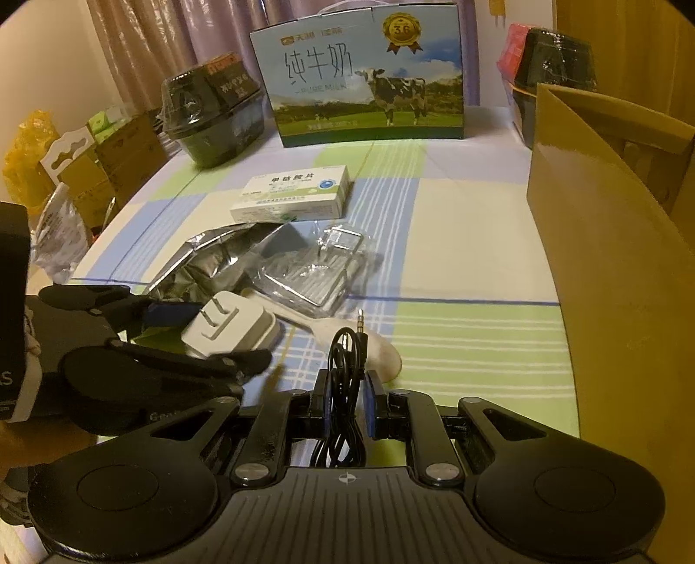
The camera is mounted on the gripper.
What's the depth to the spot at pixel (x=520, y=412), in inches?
Roughly 6.6 in from the viewpoint.
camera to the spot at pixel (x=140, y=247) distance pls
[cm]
Roughly 36.5 cm from the viewpoint.
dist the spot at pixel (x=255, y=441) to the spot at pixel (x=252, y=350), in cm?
It comes to 13.8 cm.
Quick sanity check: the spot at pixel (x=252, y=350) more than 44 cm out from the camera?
No
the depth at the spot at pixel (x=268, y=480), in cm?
Around 5.5 cm.
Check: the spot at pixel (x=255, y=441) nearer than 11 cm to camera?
Yes
